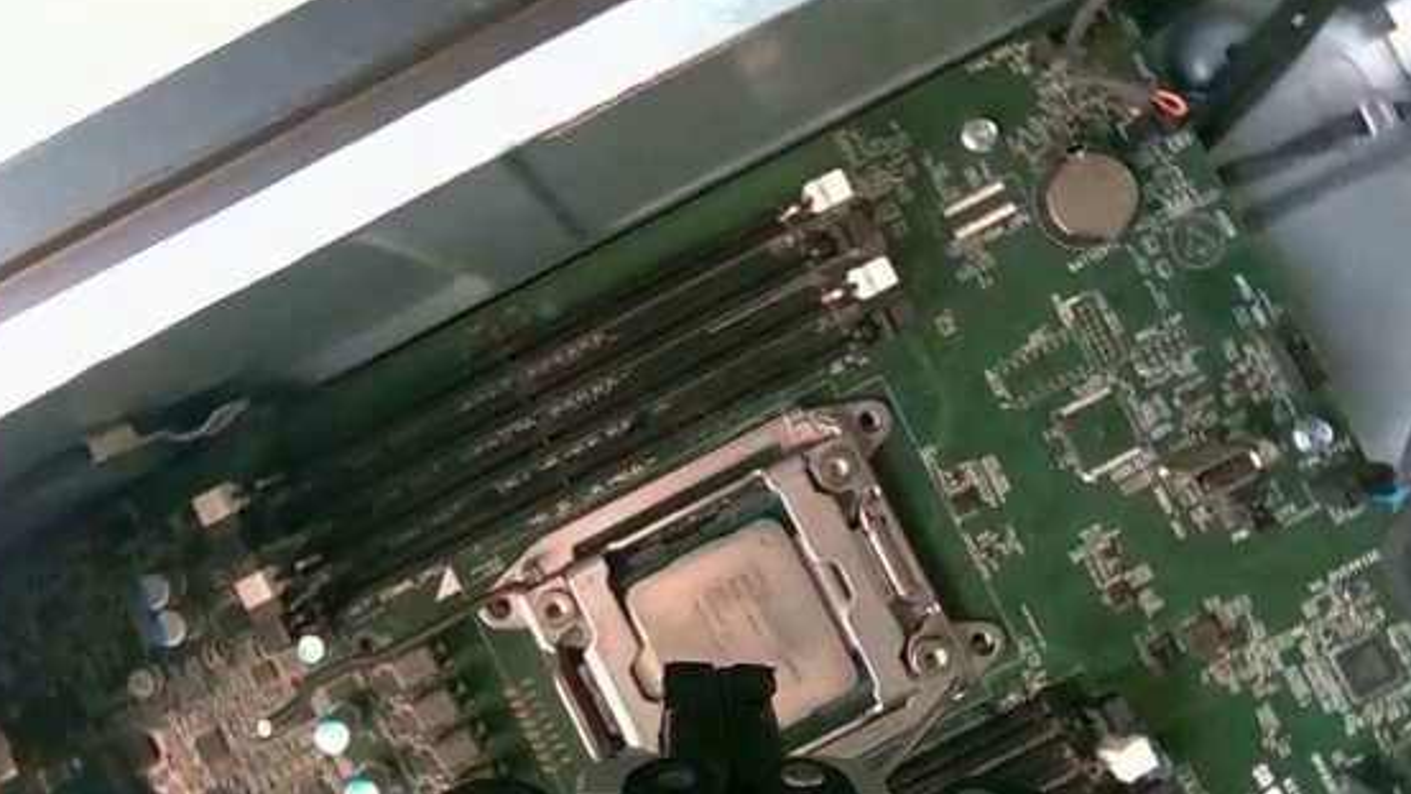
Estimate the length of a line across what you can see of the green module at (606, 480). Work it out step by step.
Physical size: about 26.9 cm
Endpoints: (154, 479), (1366, 484)
Apparent size = sqrt((1366 - 154)^2 + (484 - 479)^2) = 1212 px
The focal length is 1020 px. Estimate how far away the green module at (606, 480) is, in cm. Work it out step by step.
Distance from the camera = focal length * physical size / apparent size = 1020 * 26.9 / 1212 = 22.6 cm
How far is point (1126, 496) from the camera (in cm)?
22.7
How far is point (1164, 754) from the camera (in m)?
0.225
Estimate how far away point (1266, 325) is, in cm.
22.7
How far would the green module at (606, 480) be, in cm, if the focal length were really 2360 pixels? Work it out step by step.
Distance from the camera = focal length * physical size / apparent size = 2360 * 26.9 / 1212 = 52.4 cm
